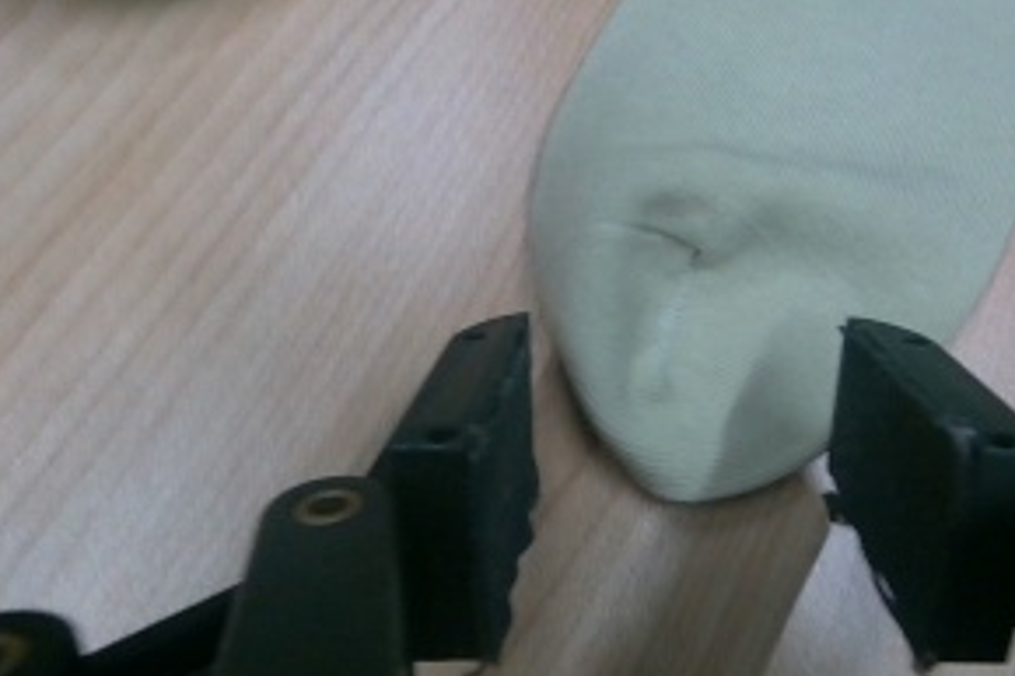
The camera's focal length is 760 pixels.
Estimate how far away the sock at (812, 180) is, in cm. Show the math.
Physical span ≈ 7.6 cm
Edges: (574, 80), (994, 256)
Span in the image = √((994 - 574)² + (256 - 80)²) = 455 px
Distance from the camera = focal length × physical span / span in the image = 760 × 7.6 / 455 = 12.7 cm
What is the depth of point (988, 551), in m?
0.07
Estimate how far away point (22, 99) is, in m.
0.12
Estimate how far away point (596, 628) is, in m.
0.10
